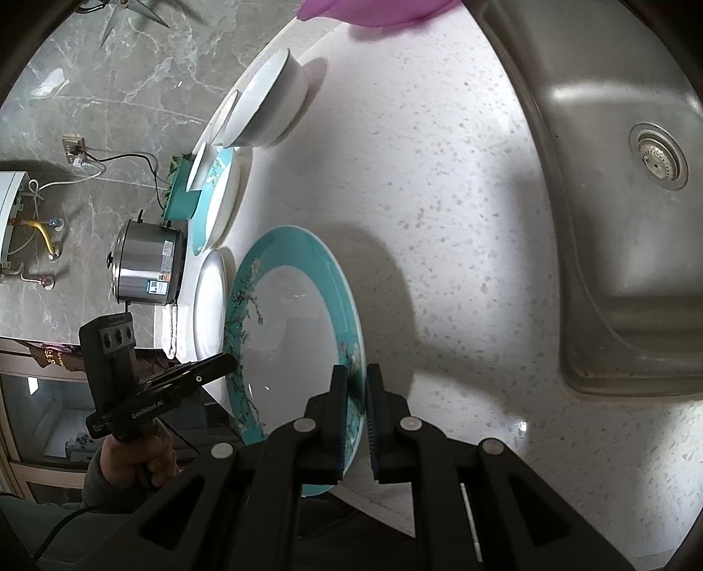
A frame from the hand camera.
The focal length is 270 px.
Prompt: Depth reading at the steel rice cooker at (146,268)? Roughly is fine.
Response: The steel rice cooker at (146,268) sits about 55 cm away.

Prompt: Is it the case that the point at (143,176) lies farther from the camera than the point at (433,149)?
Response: yes

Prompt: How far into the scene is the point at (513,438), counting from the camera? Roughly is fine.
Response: Estimated at 10 cm.

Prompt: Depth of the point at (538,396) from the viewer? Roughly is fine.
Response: Roughly 9 cm.

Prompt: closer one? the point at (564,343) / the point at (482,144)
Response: That's the point at (564,343).

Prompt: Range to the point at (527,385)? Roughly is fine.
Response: The depth is 10 cm.

